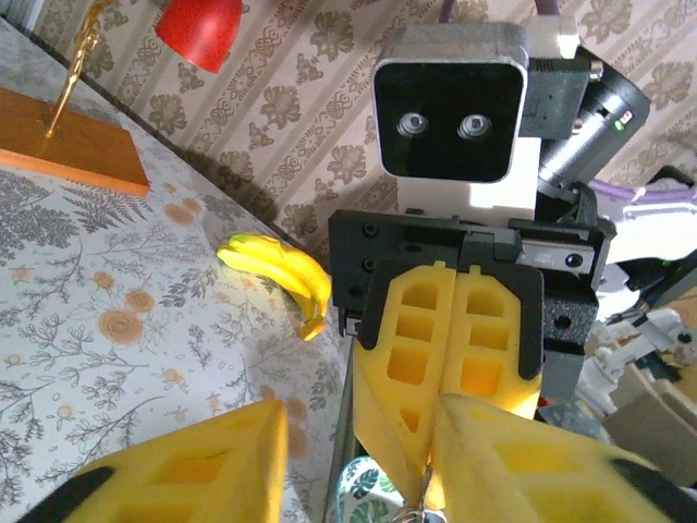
Input: camera to the point at <110, 398> distance pls
Use inches. No need to be exact.
Output: 13 inches
Input: The point at <341, 265> vs the point at <268, 250>, which is nearer the lens?
Output: the point at <341, 265>
Input: Find the distance between the point at <329, 333> and the camera. Use inches. No need to be exact.
Output: 24 inches
Input: Would you say the point at <616, 287> lies more than 12 inches from where the camera is? (Y/N)
Output: Y
Input: does the point at <347, 284> exceed 2.9 inches in distance from the camera
(Y/N)
Output: Y
Input: How much distance separates the camera from the point at <325, 489> in inches? No need to be exact.
Output: 17 inches
